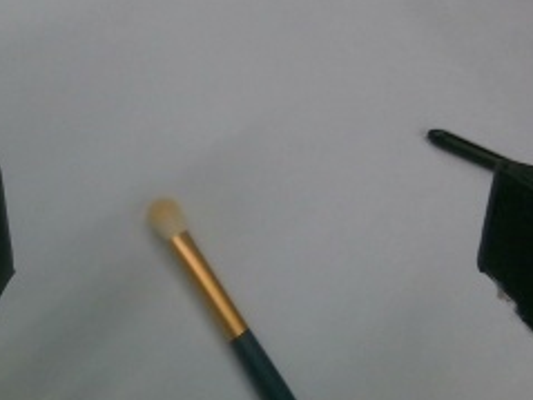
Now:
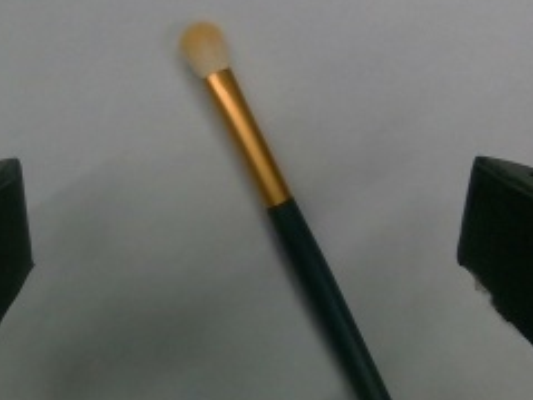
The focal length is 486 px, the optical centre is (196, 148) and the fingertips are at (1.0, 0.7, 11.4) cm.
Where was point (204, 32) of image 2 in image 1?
[165, 205]
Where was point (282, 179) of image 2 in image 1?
[239, 314]
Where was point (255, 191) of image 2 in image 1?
[217, 327]
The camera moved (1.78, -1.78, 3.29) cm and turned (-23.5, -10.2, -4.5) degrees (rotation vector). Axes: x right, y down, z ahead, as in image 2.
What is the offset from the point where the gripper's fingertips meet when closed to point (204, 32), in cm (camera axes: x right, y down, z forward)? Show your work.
Match in image 1: (165, 205)
Lens distortion: small
With the camera's turn undone = (165, 205) rotated by (23.5, 10.2, 4.5) degrees = (257, 1)
Disparity in x = 257 - 204 = 53 px
Pixels from centre = 257 - 196 = 61 px
Depth = (focal length * move right - pixels from centre * move ahead) / disparity = (486 * 1.78 - 61 * 3.29) / 53 = (865.08 - 200.69) / 53 = 664.39 / 53 = 12.5 cm
Right of the camera = (x - centre x) * depth / focal length = (204 - 196) * 12.5 / 486 = 0.2 cm
Down from the camera = (y - centre y) * depth / focal length = (32 - 148) * 12.5 / 486 = -3.0 cm
Offset = (right, down, depth) - fingertips = (0.2, -3.0, 12.5) - (1.0, 0.7, 11.4) = (-0.8, -3.7, 1.1) cm
Is that point where the fingertips would close? no
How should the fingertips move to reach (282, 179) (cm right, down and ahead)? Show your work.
Match in image 1: (239, 314)
Lens distortion: small
With the camera's turn undone = (239, 314) rotated by (23.5, 10.2, 4.5) degrees = (320, 116)
Disparity in y = 116 - 179 = -63 px
Pixels from centre = 116 - 148 = -32 px
Depth = (focal length * move down - pixels from centre * move ahead) / disparity = (486 * (-1.78) - (-32) * 3.29) / (-63) = (-865.08 - (-105.28)) / (-63) = -759.8 / (-63) = 12.1 cm
Right of the camera = (x - centre x) * depth / focal length = (282 - 196) * 12.1 / 486 = 2.1 cm
Down from the camera = (y - centre y) * depth / focal length = (179 - 148) * 12.1 / 486 = 0.8 cm
Offset = (right, down, depth) - fingertips = (2.1, 0.8, 12.1) - (1.0, 0.7, 11.4) = (1.1, 0.1, 0.7) cm
Is that point where the fingertips would close? maybe
